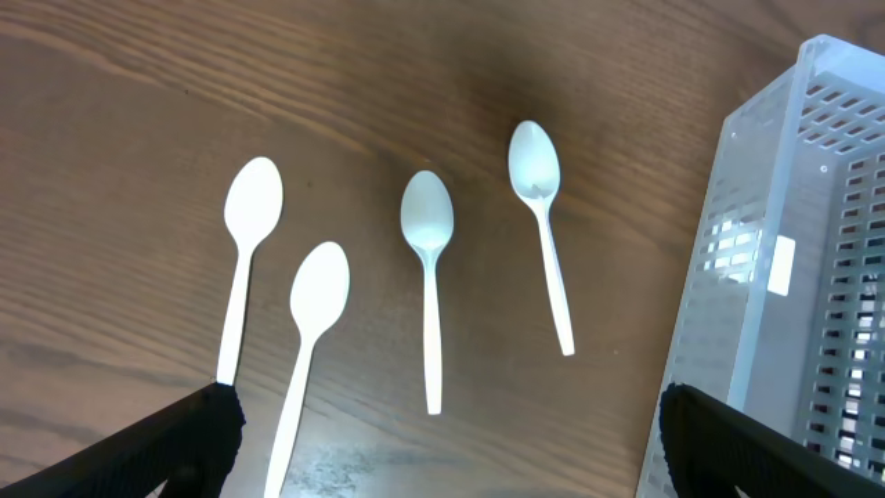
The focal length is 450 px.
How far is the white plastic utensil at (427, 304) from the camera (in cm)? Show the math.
True size ≈ 15.8 cm
Edges: (427, 172), (427, 397)
Size in the image = 397 - 172 = 225 px
Distance = focal length * true size / size in the image = 450 * 15.8 / 225 = 31.6 cm
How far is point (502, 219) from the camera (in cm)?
32.8
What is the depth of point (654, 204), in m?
0.342
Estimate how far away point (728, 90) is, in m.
0.364
